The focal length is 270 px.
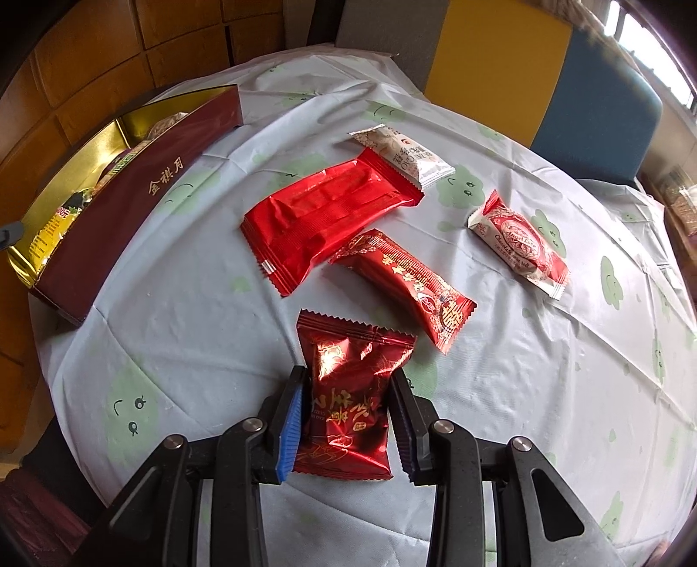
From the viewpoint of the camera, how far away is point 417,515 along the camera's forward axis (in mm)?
95

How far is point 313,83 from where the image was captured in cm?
29.9

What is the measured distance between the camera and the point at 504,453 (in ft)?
0.21

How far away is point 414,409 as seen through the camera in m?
0.08

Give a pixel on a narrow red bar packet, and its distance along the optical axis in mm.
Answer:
(410,288), 131 mm

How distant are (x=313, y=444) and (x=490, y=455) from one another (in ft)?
0.21

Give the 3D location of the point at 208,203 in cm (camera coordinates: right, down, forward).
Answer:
(-10.7, -7.8, 17.7)

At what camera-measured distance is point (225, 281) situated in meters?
0.14

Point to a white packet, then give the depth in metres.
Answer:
[405,157], 0.185 metres

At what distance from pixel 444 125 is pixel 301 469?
0.34m

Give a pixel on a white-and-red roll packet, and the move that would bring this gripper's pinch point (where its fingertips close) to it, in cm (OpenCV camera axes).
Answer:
[521,247], offset (12.2, -7.7, 2.8)

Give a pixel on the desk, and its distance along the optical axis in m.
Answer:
(183, 332), 0.127 m

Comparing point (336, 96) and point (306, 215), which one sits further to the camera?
point (336, 96)

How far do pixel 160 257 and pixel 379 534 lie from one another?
211 millimetres

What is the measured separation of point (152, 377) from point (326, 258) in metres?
0.12

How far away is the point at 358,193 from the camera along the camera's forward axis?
160 mm

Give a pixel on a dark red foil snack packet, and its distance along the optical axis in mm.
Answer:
(349, 393), 100 mm

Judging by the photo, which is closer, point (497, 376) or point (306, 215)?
point (497, 376)

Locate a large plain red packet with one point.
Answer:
(327, 218)

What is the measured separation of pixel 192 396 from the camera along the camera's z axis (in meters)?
0.11

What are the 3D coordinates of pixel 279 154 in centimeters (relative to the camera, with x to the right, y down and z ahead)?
(-5.9, -13.2, 20.5)

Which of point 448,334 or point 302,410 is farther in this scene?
point 448,334

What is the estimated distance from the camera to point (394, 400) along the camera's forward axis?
0.10m
